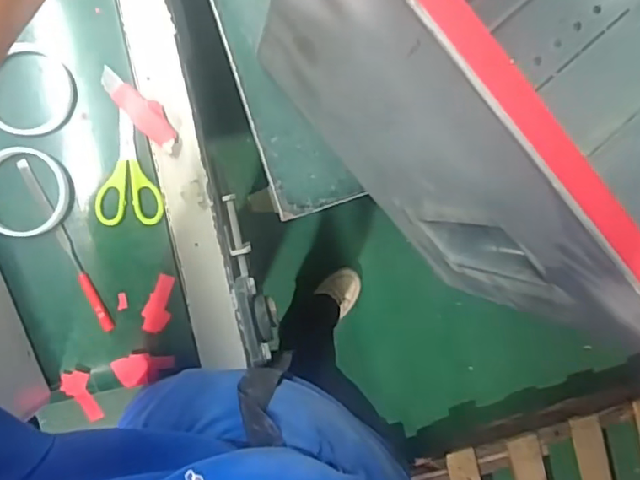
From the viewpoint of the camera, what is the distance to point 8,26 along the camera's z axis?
0.225 meters

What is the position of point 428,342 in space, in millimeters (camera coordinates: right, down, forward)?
(266, 252, 1420)

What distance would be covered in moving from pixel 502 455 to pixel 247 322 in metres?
1.014

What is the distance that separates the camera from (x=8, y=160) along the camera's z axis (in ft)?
1.672

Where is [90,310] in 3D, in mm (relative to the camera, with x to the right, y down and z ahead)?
(-223, 68, 527)

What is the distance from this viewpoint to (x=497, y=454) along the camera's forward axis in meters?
1.340

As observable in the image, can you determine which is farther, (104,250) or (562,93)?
(562,93)

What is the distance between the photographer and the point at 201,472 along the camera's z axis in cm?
25.7

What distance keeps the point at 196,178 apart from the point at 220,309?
0.426 feet

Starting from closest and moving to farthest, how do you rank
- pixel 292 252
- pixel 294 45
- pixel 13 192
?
1. pixel 294 45
2. pixel 13 192
3. pixel 292 252

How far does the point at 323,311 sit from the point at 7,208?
84.6 cm

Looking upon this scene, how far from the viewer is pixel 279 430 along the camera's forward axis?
0.451 metres

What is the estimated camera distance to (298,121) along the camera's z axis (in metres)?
0.550

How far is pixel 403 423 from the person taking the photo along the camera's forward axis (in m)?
1.415

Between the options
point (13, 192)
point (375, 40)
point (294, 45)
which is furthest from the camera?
point (13, 192)

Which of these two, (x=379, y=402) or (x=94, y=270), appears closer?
(x=94, y=270)

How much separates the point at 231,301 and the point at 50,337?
0.589 ft

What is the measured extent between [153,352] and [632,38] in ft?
1.951

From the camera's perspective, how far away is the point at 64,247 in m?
0.521

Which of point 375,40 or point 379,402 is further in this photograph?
point 379,402

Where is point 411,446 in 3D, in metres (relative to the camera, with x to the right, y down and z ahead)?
(0.223, 0.510, 1.416)

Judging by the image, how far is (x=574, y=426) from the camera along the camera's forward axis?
1362mm

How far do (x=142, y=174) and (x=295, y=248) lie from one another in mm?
794
